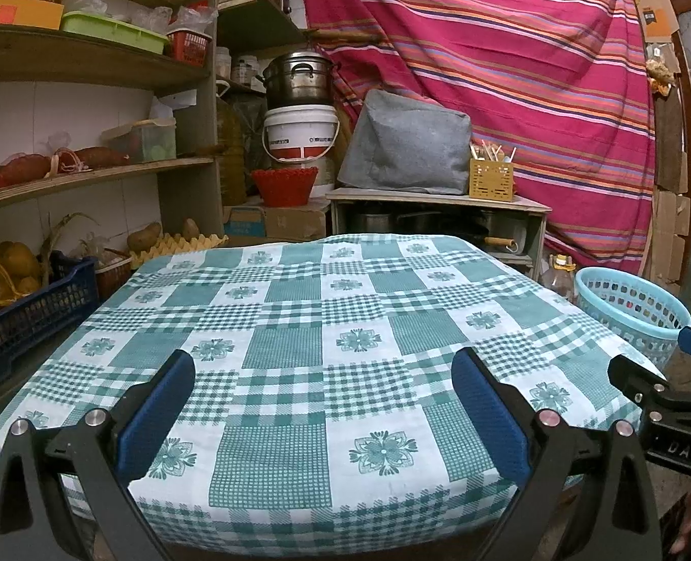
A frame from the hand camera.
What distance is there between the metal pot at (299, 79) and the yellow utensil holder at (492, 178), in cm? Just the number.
78.2
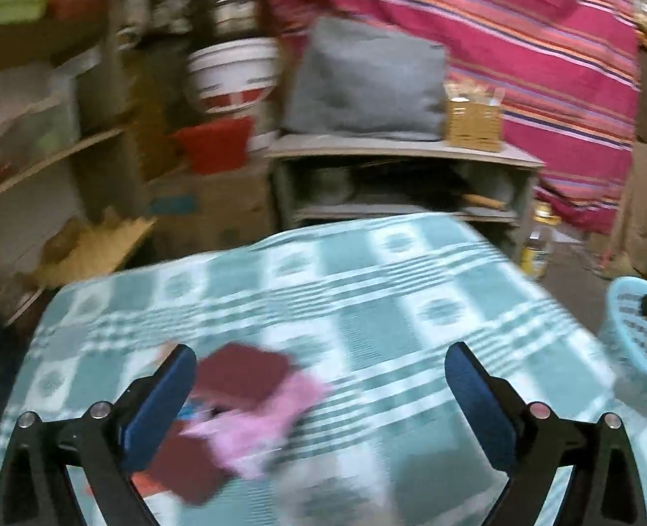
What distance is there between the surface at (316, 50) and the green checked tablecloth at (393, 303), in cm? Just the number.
73.8
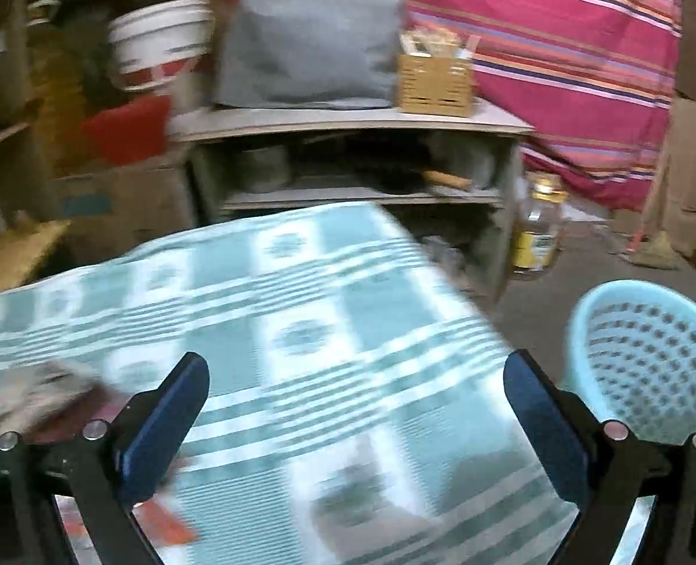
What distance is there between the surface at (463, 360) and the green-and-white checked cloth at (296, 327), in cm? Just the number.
15.0
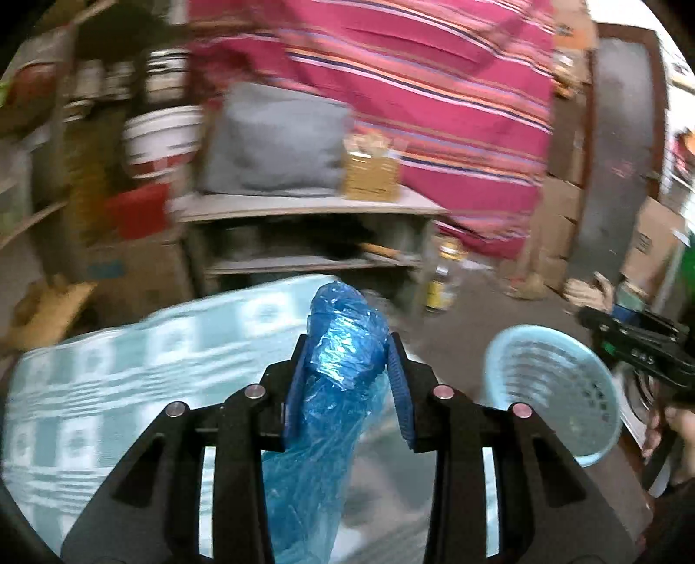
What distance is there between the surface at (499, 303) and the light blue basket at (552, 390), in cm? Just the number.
104.2
